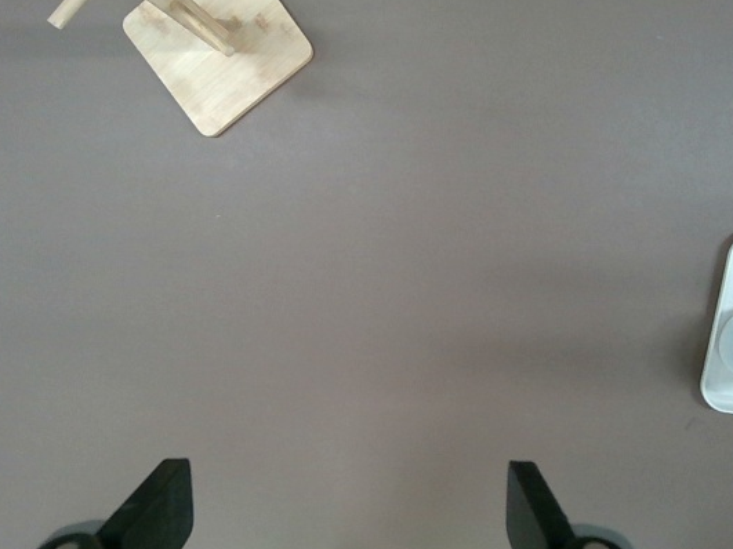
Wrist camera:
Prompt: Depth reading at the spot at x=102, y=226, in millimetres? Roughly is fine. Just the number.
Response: 662

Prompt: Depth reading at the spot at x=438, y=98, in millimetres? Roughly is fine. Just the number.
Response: 605

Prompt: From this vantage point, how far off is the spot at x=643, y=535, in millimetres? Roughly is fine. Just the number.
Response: 661

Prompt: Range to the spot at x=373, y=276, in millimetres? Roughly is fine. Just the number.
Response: 641

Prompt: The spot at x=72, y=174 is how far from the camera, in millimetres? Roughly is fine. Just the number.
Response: 655

